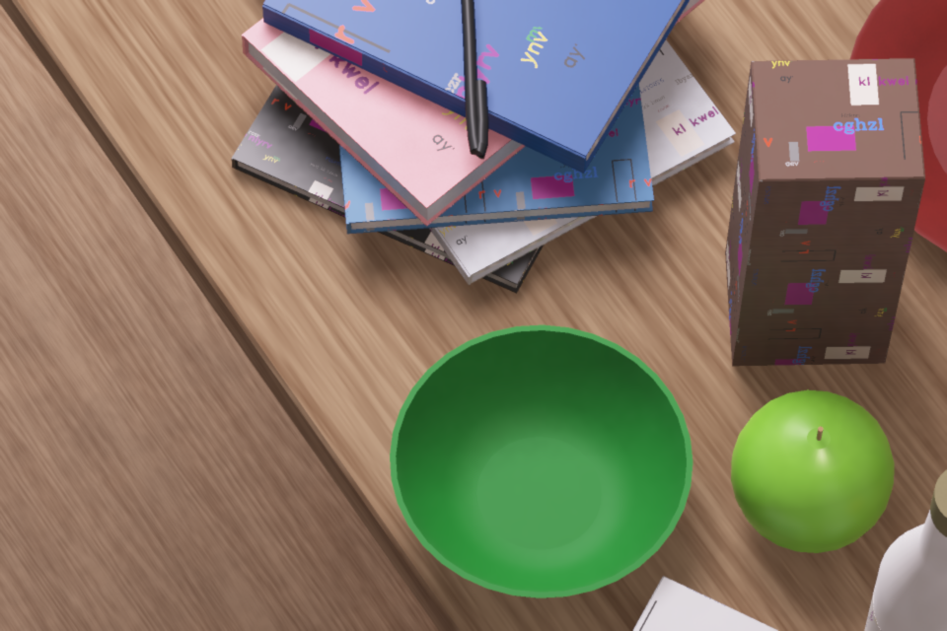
From the look of it, the bowl seen at 541,461 is 2.01 meters from the camera.
A straight line from the bowl seen at 541,461 to the box seen at 823,210 would be 0.21 meters long.
In the depth comparison of the spot at pixel 606,567 and the spot at pixel 311,464, the closer one is the spot at pixel 606,567.
The box seen at 823,210 has a depth from the camera of 1.90 meters.
The range from the camera to the spot at pixel 922,564 is 1.80 meters.
Along the camera's viewing axis, the spot at pixel 511,472 is 2.01 meters out.
